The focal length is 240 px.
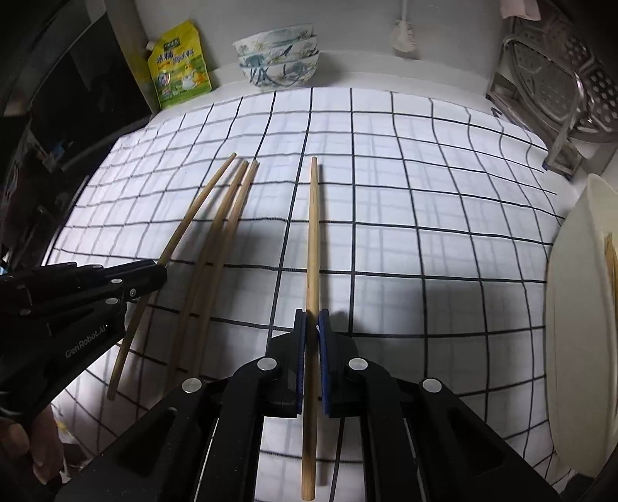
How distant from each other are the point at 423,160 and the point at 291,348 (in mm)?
201

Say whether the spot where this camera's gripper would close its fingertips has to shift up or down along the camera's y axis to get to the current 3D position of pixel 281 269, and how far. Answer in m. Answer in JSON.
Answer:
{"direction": "up", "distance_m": 0.032}

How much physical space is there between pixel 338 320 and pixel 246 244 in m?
0.08

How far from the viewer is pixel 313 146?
0.681 ft

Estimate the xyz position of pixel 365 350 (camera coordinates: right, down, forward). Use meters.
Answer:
(0.031, 0.049, 0.126)

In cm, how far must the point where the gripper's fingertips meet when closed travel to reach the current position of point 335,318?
1.6

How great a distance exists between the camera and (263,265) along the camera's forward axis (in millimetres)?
156

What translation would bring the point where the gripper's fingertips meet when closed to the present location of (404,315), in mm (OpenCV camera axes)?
(55, -5, 3)

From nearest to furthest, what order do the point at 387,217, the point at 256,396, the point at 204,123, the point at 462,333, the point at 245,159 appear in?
the point at 256,396, the point at 462,333, the point at 387,217, the point at 245,159, the point at 204,123

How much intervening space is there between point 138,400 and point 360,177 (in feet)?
0.81

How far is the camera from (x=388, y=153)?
0.20 metres

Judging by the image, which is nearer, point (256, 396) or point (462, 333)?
point (256, 396)

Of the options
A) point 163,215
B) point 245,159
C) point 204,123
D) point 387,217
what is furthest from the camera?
point 204,123

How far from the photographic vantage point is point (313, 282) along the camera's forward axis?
0.14 metres

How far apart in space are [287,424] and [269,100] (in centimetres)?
31.8

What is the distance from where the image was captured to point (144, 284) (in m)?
0.12

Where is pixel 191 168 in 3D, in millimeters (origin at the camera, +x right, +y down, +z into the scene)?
(-126, -100, 214)

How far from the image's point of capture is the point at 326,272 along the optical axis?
0.15m

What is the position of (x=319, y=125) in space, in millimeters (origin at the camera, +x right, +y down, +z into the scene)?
(10, -147, 223)

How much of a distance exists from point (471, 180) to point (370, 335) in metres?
0.17

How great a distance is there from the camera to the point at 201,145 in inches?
9.16

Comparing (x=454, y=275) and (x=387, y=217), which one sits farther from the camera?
(x=387, y=217)

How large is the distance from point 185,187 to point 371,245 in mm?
180

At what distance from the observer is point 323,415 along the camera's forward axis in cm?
11.1

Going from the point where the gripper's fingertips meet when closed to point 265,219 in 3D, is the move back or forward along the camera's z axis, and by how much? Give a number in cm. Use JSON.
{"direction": "forward", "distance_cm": 4.3}

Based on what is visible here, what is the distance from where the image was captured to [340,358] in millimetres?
84
